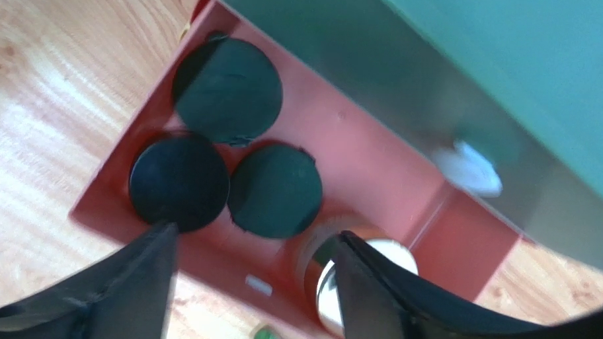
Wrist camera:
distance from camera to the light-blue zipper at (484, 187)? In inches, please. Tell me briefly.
This photo doesn't show any light-blue zipper.

